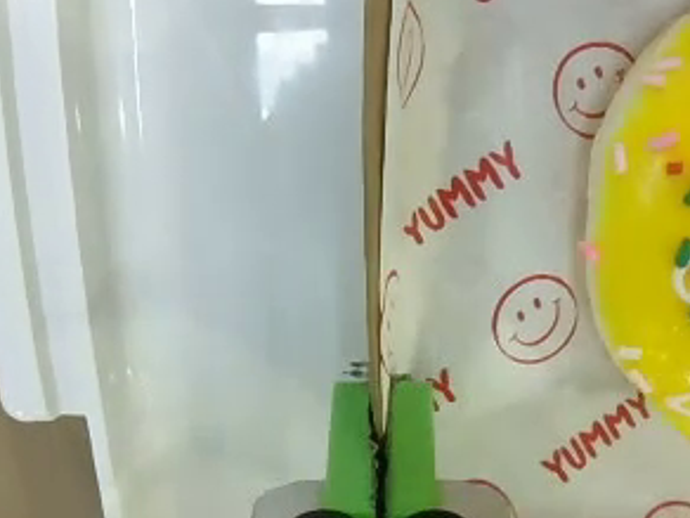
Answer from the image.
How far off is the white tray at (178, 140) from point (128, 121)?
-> 10 mm
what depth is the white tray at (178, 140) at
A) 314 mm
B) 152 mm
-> B
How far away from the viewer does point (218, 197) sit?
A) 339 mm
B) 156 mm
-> B
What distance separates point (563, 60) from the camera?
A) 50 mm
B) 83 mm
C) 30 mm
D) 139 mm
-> D
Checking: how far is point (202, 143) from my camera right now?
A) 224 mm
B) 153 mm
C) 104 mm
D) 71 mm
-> B
